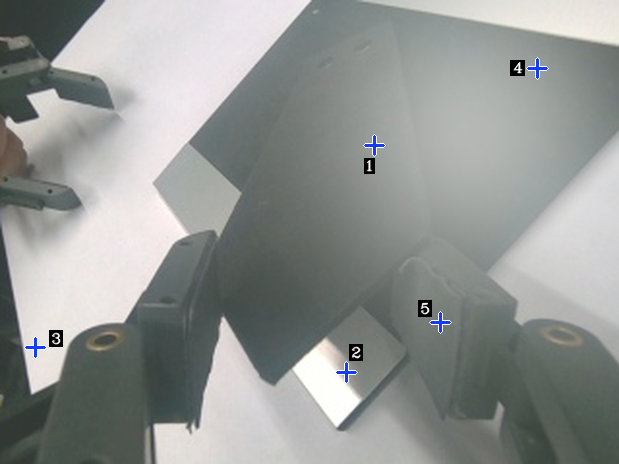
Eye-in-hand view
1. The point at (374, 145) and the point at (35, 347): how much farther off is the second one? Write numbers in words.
Nine centimetres
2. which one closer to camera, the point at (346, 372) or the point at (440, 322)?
The point at (440, 322)
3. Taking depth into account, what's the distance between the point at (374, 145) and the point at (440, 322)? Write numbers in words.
Six centimetres
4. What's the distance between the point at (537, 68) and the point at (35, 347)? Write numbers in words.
Twenty-five centimetres
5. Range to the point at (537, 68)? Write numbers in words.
Fourteen centimetres
